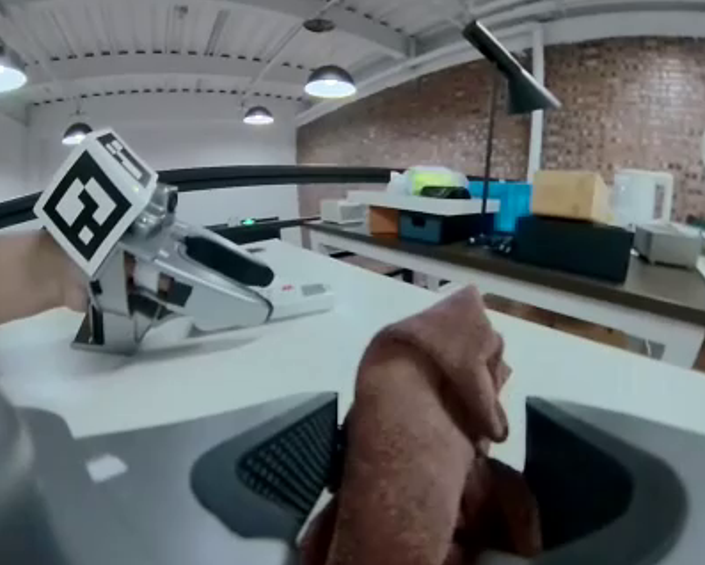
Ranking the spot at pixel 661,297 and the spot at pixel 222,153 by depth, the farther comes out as the spot at pixel 222,153.
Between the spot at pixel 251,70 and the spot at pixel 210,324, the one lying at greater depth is the spot at pixel 251,70.
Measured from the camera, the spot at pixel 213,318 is 0.20 m away.
